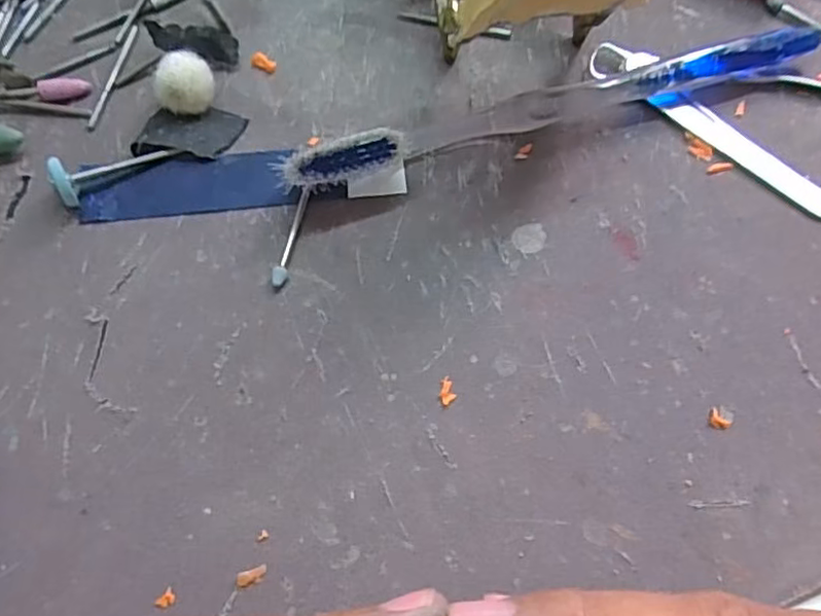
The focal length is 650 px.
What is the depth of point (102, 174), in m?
0.199
